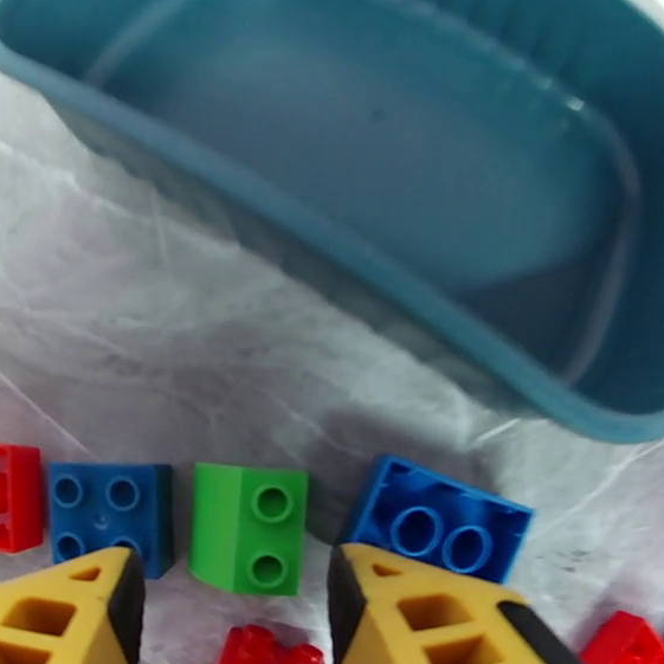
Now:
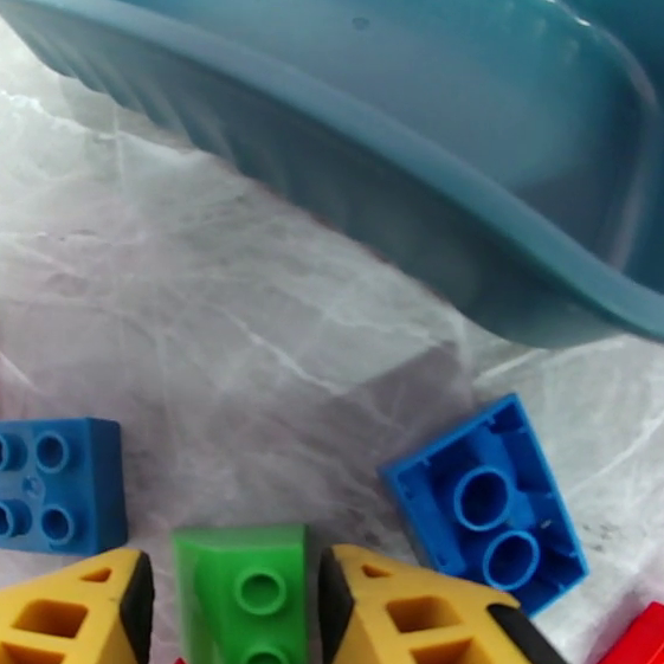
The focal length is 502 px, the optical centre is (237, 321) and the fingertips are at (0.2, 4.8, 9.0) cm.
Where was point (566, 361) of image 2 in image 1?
[545, 424]
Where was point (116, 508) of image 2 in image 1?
[168, 545]
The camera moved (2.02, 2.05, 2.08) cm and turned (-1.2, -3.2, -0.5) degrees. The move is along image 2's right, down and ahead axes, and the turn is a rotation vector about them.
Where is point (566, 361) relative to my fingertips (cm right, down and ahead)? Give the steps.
In image 1: (545, 424)
Lens distortion: too large to triangulate
Depth by eye ≈ 10.9 cm
Right of the camera ≈ 8.7 cm
Down from the camera ≈ 1.1 cm
From the fingertips = (right, down, depth) − fingertips = (8.7, 1.1, 10.9) − (0.2, 4.8, 9.0) = (8.5, -3.7, 1.9) cm
Would the fingertips close on that exact spot? no
